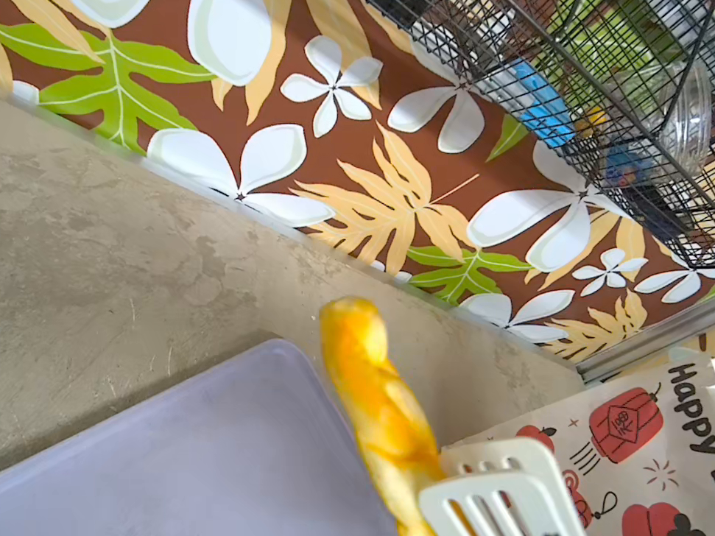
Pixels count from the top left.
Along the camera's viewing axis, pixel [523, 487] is 0.199m out.
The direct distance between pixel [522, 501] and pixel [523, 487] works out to 0.006m.
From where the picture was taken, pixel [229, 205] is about 0.555m away.
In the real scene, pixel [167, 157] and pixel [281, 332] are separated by 0.222m, point to point.
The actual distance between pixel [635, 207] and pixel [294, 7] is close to 0.344m.
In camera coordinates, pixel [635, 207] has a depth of 0.477m.
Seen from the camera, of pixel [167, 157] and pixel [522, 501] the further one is pixel [167, 157].
